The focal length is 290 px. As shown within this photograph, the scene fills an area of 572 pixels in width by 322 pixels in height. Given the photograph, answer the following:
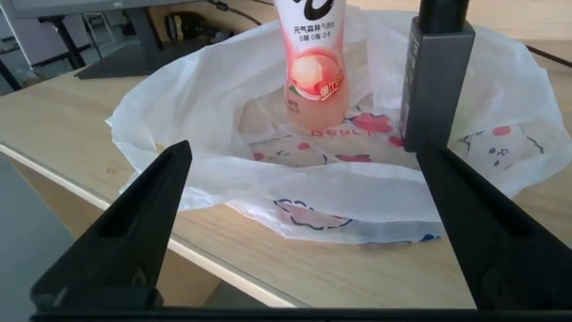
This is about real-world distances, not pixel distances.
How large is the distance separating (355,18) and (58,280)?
0.362m

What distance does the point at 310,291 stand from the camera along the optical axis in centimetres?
17.7

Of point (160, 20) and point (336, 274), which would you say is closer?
point (336, 274)

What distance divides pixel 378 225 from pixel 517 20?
456 mm

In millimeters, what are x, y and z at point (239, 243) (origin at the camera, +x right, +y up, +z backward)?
(-33, -58, -210)

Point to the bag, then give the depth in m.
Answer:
[179,116], 0.261 m

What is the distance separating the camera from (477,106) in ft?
0.825

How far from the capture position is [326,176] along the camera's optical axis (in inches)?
7.78

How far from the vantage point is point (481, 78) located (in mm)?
253

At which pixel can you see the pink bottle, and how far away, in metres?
(315, 72), 0.274 metres

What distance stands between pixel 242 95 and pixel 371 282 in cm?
24.6

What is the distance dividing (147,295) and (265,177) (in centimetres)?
14.0

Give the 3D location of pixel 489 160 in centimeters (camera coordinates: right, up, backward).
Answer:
(15.3, 0.2, -22.0)

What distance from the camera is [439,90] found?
0.228 meters

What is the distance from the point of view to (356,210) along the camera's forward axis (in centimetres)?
19.1

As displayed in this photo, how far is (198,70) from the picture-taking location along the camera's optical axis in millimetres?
279

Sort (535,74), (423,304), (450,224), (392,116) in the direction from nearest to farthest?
(450,224) → (423,304) → (535,74) → (392,116)

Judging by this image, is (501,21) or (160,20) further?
(160,20)

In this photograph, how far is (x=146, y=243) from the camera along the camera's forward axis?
82 mm
